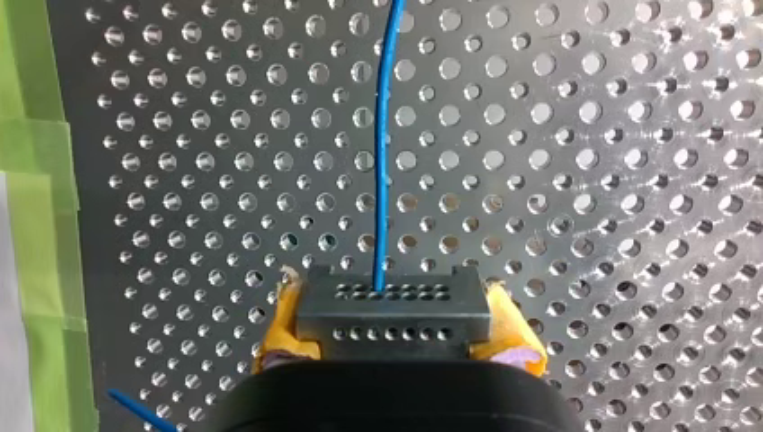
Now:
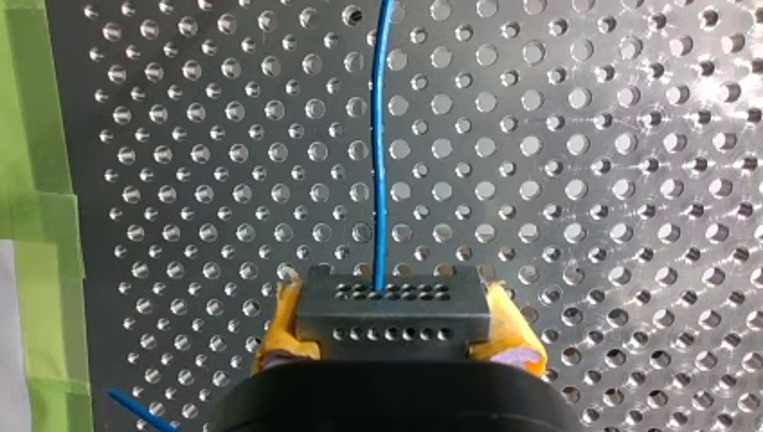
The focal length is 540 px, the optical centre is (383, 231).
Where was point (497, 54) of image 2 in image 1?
[508, 16]
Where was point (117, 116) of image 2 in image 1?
[115, 80]
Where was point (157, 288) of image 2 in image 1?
[158, 258]
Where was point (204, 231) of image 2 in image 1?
[205, 200]
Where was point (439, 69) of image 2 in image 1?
[448, 31]
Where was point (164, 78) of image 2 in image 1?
[163, 40]
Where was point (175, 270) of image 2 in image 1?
[176, 240]
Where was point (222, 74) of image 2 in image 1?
[222, 37]
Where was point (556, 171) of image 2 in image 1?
[567, 140]
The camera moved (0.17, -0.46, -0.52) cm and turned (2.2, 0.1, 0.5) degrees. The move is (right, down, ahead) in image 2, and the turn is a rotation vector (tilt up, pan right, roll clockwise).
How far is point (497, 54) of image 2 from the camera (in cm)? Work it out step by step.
In image 1: (508, 16)
Lens distortion: small
Corrected for the turn = (508, 16) rotated by (-2.2, -0.1, -0.5) degrees = (503, 39)
Shift in y = 39 − 54 = -15 px
Pixels from centre = 39 − 231 = -192 px
Depth = (focal length × move down − pixels from centre × move ahead) ÷ shift = (540 × (-0.46) − (-192) × (-0.52)) ÷ (-15) = (-248.4 − 99.84) ÷ (-15) = -348.24 ÷ (-15) = 23.2 cm
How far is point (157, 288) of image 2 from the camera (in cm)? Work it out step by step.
In image 1: (158, 258)
Lens distortion: small
Corrected for the turn = (158, 258) rotated by (-2.2, -0.1, -0.5) degrees = (157, 281)
Shift in y = 281 − 288 = -7 px, too small to triangulate
Depth by eye ≈ 28.9 cm
